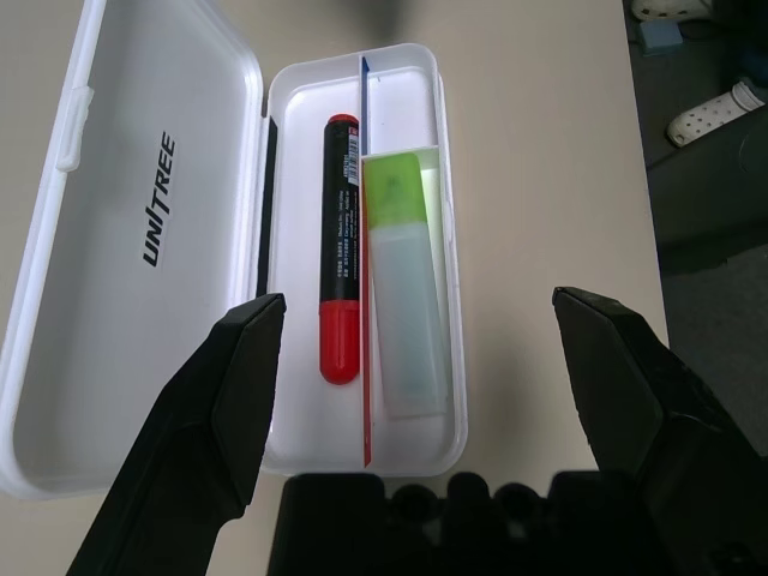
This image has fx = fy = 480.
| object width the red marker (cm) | 1.6 |
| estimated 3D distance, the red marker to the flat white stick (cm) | 3.8 |
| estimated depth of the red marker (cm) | 19.9 |
